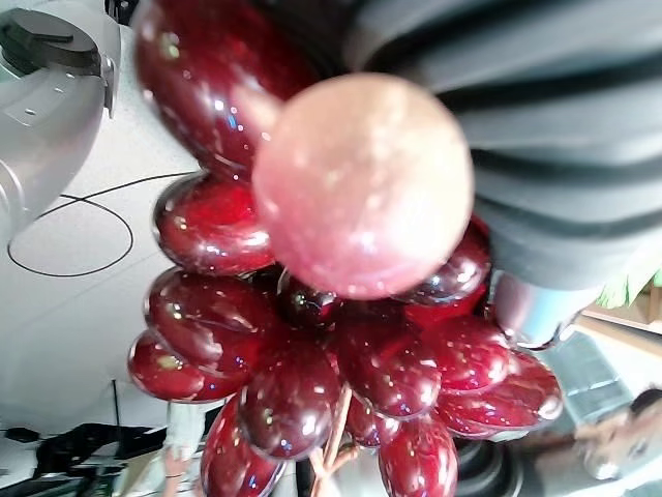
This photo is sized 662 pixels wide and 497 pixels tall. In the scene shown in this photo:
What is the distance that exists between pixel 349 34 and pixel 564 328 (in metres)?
0.081

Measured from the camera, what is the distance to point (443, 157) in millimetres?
61

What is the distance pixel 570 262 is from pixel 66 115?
36.8 cm

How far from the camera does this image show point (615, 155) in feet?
0.177

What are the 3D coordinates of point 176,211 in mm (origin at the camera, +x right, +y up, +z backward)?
(-36, 13, -73)

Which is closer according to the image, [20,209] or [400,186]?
[400,186]

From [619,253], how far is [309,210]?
63 millimetres

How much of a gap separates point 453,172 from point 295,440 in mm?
65

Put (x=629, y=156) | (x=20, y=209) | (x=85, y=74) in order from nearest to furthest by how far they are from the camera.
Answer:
(x=629, y=156), (x=20, y=209), (x=85, y=74)

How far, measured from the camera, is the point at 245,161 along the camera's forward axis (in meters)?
0.069

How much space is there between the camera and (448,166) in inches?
2.42

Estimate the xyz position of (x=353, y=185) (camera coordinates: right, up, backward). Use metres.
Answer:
(0.003, 0.016, -0.061)

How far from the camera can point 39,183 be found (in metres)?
0.237

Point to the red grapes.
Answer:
(341, 353)

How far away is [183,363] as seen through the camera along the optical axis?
0.077 m

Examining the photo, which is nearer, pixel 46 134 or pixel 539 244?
pixel 539 244

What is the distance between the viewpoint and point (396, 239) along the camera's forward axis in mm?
62

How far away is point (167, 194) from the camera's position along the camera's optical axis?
7.6cm
